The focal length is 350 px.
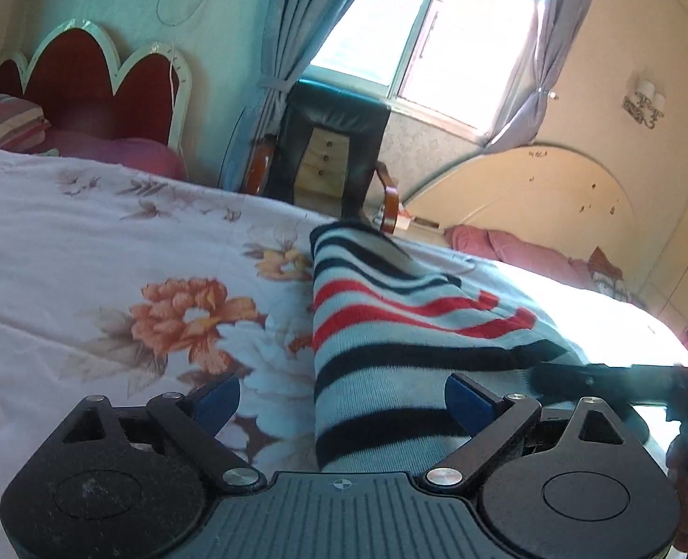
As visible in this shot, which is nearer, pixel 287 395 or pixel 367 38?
pixel 287 395

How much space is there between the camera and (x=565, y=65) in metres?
1.297

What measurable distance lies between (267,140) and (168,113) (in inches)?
20.35

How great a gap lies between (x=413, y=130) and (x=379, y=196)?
1.229 feet

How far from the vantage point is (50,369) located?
0.489ft

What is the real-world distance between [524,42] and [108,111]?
207.4 cm

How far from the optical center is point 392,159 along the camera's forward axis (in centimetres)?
163.4

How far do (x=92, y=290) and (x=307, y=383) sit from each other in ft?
0.587

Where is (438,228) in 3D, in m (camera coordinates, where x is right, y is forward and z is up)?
(0.490, 1.766, 0.268)

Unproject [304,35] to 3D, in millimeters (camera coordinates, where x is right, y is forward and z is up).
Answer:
(-159, 1168, 1000)

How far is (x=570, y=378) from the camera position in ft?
0.525

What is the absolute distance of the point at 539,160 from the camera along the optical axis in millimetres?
1579

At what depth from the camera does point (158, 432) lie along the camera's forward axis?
0.253 ft

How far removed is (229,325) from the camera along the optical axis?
9.48 inches

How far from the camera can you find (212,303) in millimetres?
253

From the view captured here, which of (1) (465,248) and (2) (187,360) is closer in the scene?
(2) (187,360)

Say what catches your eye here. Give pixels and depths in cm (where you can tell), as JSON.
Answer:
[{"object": "curtained window", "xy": [440, 32]}, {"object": "bed", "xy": [87, 232], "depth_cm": 26.8}, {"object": "dark chair", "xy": [329, 149], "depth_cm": 144.0}, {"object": "small striped knit garment", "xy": [389, 343]}, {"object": "scalloped red headboard", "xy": [92, 77], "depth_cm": 115.2}]

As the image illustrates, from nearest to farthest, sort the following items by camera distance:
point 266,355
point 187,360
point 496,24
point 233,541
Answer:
point 233,541 → point 187,360 → point 266,355 → point 496,24
